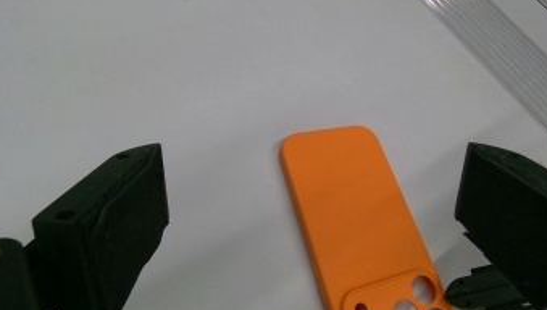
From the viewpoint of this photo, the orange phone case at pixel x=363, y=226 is 21.9 centimeters away.
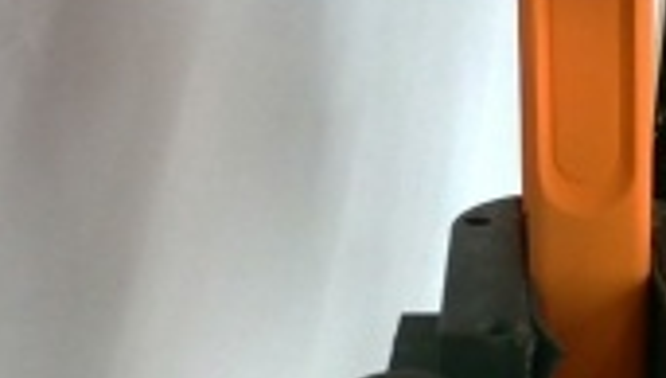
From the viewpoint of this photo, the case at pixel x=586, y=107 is 7.7 centimeters away.
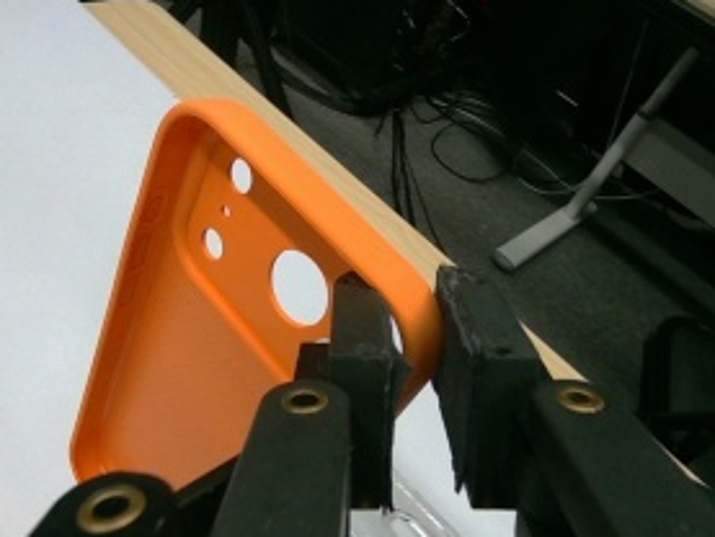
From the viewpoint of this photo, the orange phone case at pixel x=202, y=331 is 12.1 centimeters away.
